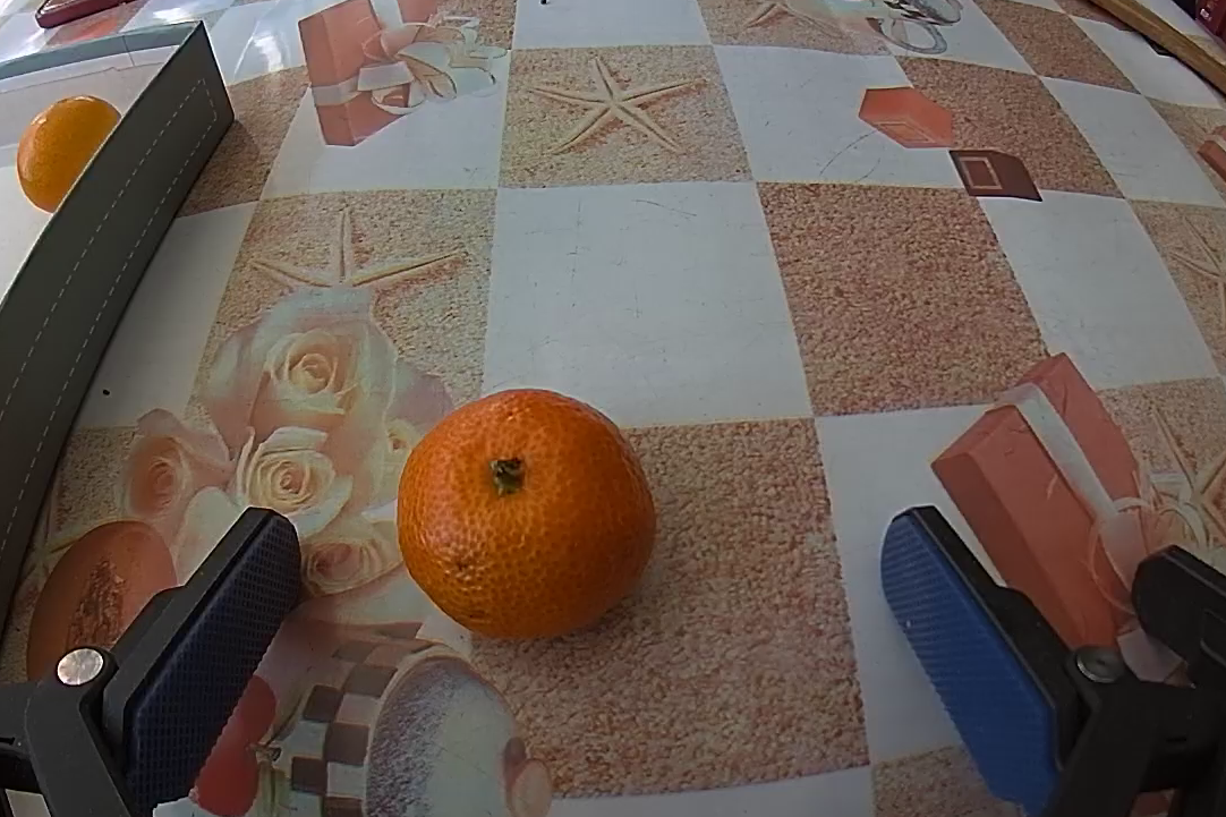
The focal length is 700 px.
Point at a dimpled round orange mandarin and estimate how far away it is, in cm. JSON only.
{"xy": [527, 515], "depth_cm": 8.8}
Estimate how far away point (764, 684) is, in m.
0.098
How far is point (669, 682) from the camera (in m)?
0.099
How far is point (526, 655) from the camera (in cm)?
10.2
